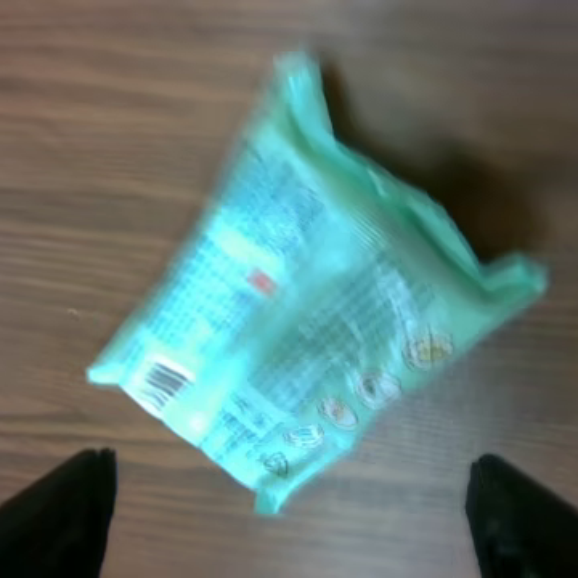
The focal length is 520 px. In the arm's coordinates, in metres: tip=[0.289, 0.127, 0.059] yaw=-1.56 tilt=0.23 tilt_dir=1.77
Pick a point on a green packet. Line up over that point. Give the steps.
Green packet: pixel (299, 305)
Going straight down, the gripper lands at: (331, 352)
Error right in the image ≈ -0.009 m
Error up in the image ≈ 0.011 m
Image right, in the arm's axes = (cos(yaw), sin(yaw)) = (cos(-1.56), sin(-1.56)) = (0.011, -1.000)
Image up, in the arm's axes = (-sin(yaw), cos(yaw)) = (1.000, 0.011)
Move = error right × image right + error up × image up = -0.009 × (0.011, -1.000) + 0.011 × (1.000, 0.011) = (0.011, 0.009) m
Target = tip + move = (0.289, 0.127) + (0.011, 0.009) = (0.300, 0.136) m
Length of the move = √(0.011² + 0.009²) = 0.014 m
Already lined up (within 0.02 m)? 0.014 < 0.02, so yes
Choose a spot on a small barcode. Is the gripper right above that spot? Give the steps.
Small barcode: pixel (164, 381)
Going straight down, the gripper lands at: (331, 352)
Error right in the image ≈ -0.049 m
Error up in the image ≈ -0.019 m
Image right, in the arm's axes = (cos(yaw), sin(yaw)) = (cos(-1.56), sin(-1.56)) = (0.011, -1.000)
Image up, in the arm's axes = (-sin(yaw), cos(yaw)) = (1.000, 0.011)
Move = error right × image right + error up × image up = -0.049 × (0.011, -1.000) + (-0.019) × (1.000, 0.011) = (-0.020, 0.049) m
Target = tip + move = (0.289, 0.127) + (-0.020, 0.049) = (0.269, 0.176) m
Length of the move = √((-0.020)² + 0.049²) = 0.053 m
Lined up (within 0.02 m)? 0.053 ≥ 0.02, so no
